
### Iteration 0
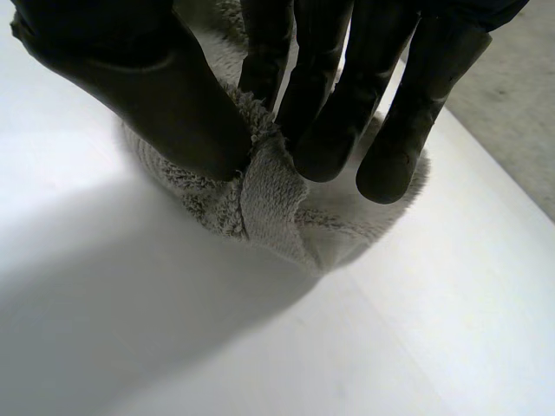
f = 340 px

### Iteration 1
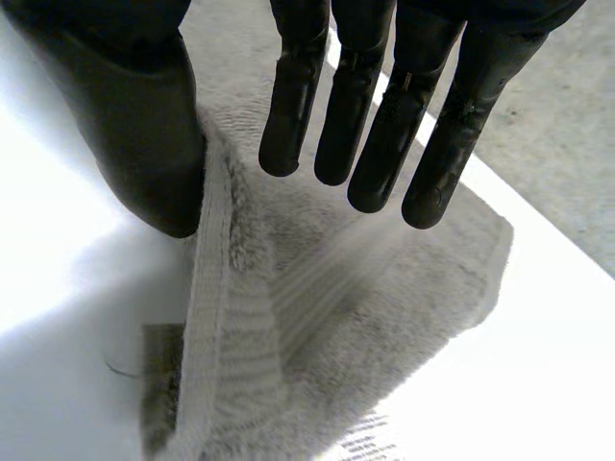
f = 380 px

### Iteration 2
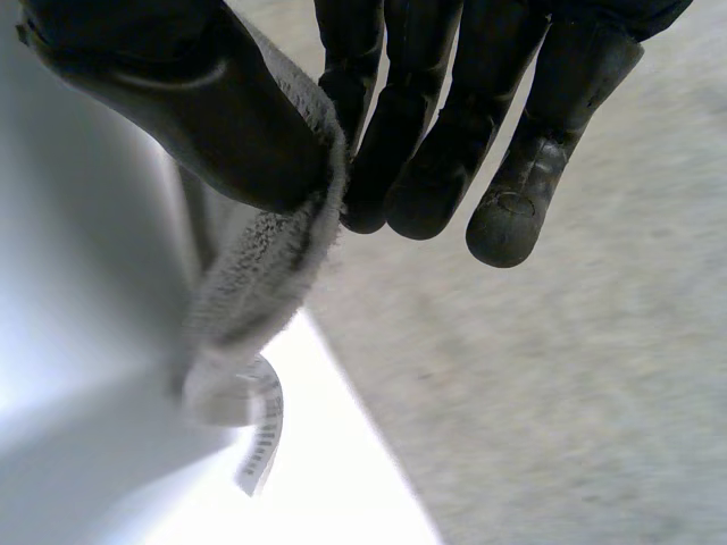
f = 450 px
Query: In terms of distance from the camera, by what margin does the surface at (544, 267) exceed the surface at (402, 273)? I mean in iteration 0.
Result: Taking the surface at (402, 273) as the reference, the surface at (544, 267) is farther away by 6.4 inches.
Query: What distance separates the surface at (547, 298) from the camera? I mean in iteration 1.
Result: From the lens, the surface at (547, 298) is about 13.0 inches away.
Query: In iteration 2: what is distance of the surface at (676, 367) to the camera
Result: Relative to the camera, the surface at (676, 367) sits at a depth of 20.6 inches.
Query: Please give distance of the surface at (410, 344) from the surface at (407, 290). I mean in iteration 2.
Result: Going straight from the surface at (410, 344) to the surface at (407, 290) covers 3.0 inches.
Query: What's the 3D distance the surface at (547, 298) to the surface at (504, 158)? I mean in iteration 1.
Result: The surface at (547, 298) and the surface at (504, 158) sit about 11.9 inches from each other.
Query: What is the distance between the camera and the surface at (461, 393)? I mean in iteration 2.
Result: Relative to the camera, the surface at (461, 393) sits at a depth of 23.7 inches.
